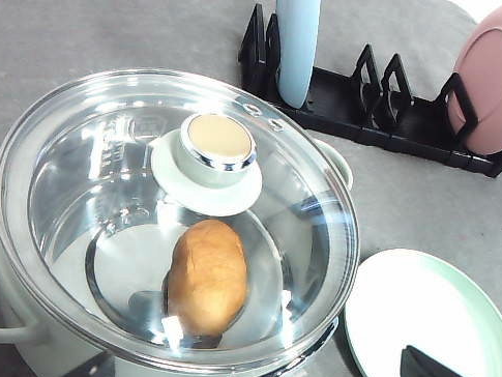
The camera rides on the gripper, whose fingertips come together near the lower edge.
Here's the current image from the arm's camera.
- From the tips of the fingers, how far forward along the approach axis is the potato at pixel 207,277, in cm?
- about 19.9 centimeters
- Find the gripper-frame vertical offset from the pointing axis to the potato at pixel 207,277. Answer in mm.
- down: 63 millimeters
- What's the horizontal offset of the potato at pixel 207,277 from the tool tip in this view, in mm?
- left: 38 millimeters
